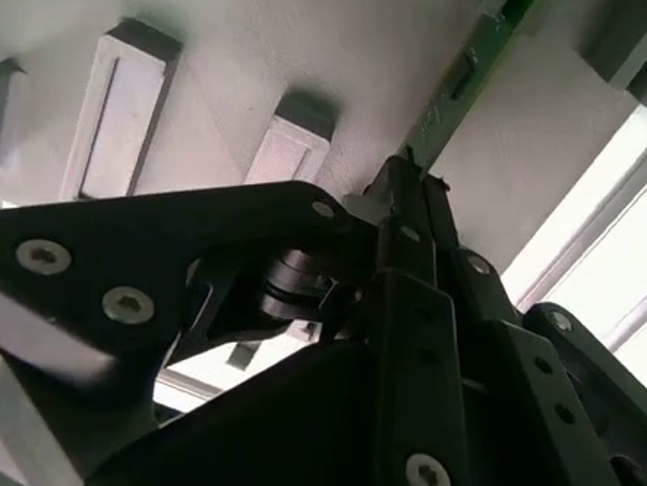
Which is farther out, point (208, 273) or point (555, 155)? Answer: point (555, 155)
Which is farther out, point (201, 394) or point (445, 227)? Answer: point (201, 394)
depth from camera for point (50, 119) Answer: 17.7cm
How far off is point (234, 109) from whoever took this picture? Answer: 16.8cm
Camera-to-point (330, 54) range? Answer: 15.7cm
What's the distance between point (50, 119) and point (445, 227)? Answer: 12.1cm
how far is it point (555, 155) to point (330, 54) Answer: 7.2cm
